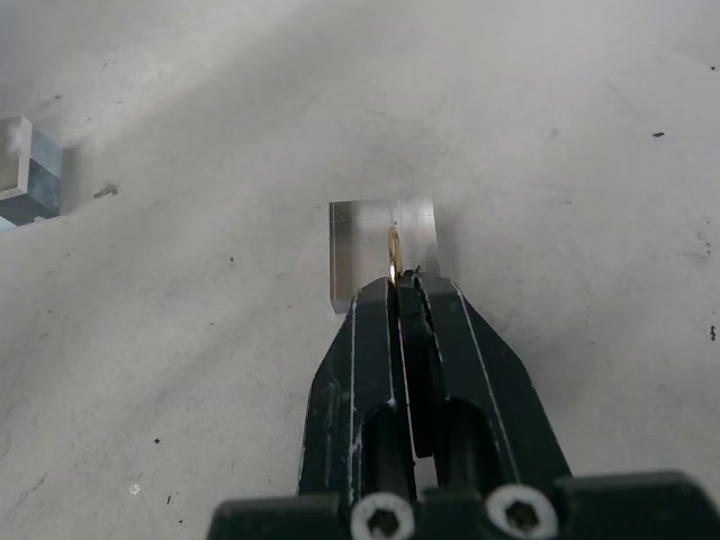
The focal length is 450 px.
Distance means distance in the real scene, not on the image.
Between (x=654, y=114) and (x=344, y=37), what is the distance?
12.7 centimetres

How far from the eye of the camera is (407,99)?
172 millimetres

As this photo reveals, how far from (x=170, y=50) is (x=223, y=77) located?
0.097 feet

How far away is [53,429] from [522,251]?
152 mm

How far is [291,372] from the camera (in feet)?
0.430

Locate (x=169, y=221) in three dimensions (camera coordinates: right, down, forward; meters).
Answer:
(-0.064, -0.017, 0.153)

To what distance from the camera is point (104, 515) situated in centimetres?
11.8

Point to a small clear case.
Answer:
(360, 253)

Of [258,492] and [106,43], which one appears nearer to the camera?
[258,492]

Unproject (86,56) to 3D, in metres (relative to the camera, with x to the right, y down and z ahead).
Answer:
(-0.113, -0.091, 0.186)

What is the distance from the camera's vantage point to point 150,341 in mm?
136

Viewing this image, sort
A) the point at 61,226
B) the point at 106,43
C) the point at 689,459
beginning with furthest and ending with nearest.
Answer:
the point at 106,43
the point at 61,226
the point at 689,459

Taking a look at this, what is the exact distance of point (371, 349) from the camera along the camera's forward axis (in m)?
0.070

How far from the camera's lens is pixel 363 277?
129mm

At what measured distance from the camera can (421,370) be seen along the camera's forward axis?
73 millimetres

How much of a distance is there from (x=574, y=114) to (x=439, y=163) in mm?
58

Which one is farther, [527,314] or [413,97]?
[413,97]

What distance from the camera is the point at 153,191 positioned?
159mm
